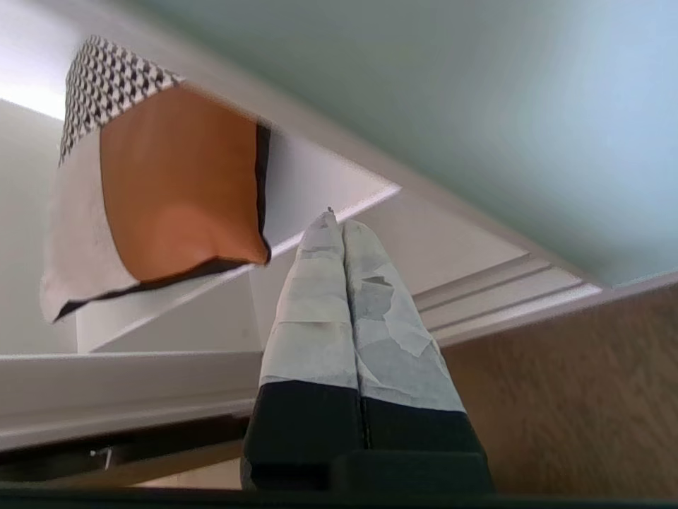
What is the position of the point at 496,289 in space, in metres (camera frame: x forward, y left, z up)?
(0.851, -0.282, -0.063)

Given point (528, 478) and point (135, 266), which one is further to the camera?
point (528, 478)

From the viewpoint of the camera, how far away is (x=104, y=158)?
0.50m

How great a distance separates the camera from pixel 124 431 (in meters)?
0.91

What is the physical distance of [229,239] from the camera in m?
0.43

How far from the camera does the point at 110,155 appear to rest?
1.642 feet

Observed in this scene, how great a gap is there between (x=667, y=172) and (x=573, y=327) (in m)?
0.58

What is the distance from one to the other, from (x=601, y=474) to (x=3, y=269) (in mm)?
1033

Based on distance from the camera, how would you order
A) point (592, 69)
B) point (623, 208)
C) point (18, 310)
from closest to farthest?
1. point (592, 69)
2. point (623, 208)
3. point (18, 310)

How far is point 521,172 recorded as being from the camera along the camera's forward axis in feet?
0.86

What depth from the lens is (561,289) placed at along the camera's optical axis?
78.3 centimetres

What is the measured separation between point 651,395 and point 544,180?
26.22 inches

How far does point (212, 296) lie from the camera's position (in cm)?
100.2

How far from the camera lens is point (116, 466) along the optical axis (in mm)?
877

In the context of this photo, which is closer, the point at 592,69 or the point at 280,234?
the point at 592,69

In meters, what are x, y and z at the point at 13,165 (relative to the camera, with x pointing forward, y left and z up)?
(0.750, 0.577, 0.157)

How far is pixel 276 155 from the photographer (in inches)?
19.77

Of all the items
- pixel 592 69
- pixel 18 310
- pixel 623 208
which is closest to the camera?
pixel 592 69

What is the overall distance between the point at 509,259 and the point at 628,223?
43.1cm

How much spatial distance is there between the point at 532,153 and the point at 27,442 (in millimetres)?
847

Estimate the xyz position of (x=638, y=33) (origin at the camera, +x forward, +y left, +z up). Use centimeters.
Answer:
(18.1, -11.2, 8.3)

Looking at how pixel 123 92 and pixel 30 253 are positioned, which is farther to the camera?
pixel 30 253

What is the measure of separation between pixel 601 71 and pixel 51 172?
87.8cm
